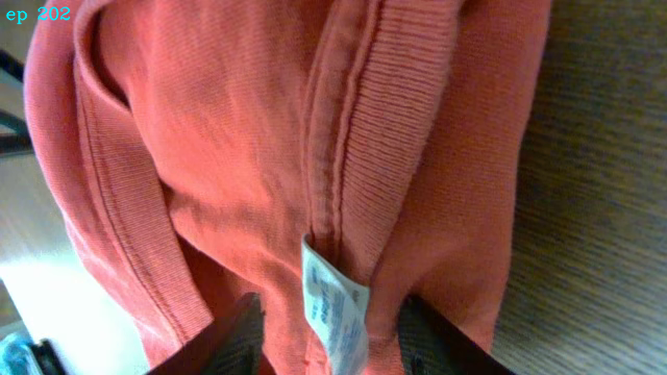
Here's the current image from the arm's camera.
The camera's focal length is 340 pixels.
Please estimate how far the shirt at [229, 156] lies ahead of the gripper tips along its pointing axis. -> 23 mm
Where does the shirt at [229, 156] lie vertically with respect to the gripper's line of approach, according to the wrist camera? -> 37 mm up
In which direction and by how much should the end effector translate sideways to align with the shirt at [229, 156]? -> 30 mm left
